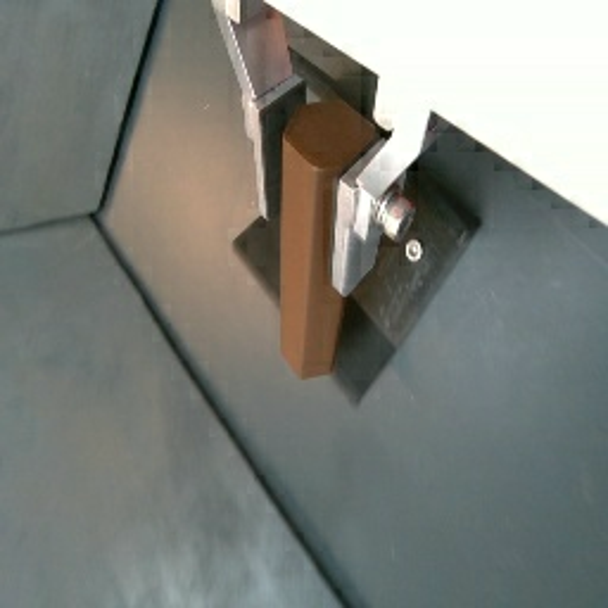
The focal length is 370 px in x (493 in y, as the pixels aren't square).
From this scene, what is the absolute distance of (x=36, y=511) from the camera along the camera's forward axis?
0.304 meters

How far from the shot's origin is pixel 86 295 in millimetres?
365

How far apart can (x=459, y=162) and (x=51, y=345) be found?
365 millimetres

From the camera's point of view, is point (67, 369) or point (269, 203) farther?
point (67, 369)

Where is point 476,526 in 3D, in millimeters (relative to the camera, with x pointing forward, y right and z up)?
(239, 116, -109)

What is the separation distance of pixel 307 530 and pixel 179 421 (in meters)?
0.131

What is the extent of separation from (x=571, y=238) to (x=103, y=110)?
373mm

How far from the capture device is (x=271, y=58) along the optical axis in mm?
122

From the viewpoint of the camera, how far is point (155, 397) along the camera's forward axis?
0.334 m

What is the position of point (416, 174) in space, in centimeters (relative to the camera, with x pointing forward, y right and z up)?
(22.3, 7.2, 5.8)

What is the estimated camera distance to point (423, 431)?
0.249 m

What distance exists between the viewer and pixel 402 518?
264mm

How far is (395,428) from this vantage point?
25.8 centimetres

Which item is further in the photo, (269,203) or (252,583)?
(252,583)

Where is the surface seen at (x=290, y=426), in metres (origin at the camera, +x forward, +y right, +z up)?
(0.303, -0.005, -0.075)

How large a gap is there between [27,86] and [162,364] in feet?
0.722

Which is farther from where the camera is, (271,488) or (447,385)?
(271,488)

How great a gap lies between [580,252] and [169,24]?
325mm

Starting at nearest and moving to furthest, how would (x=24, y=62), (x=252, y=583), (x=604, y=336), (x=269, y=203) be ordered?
(x=269, y=203) < (x=604, y=336) < (x=252, y=583) < (x=24, y=62)

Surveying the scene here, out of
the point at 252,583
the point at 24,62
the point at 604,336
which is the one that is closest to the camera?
the point at 604,336

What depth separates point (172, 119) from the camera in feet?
1.065

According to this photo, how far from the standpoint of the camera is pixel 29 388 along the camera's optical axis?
0.335 m

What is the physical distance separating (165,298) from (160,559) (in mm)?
171
